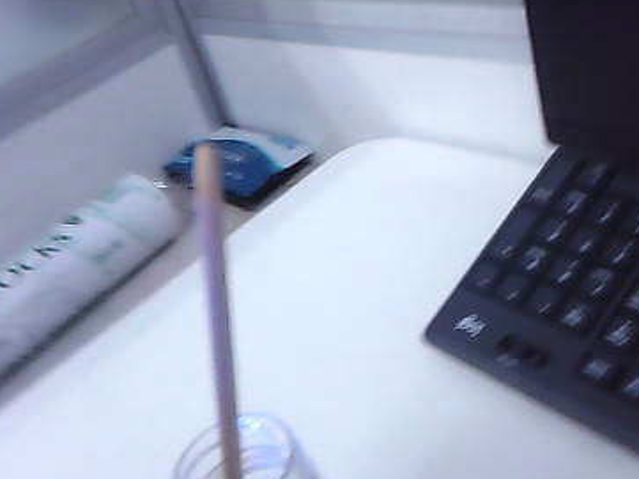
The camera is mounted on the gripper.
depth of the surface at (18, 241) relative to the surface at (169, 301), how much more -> 6.7 inches
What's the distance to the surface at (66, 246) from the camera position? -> 24.9 inches
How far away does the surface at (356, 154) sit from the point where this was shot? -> 24.6 inches
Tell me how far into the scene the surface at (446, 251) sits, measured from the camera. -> 19.4 inches
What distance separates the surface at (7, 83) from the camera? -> 27.3 inches
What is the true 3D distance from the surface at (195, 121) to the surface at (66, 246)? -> 8.8 inches
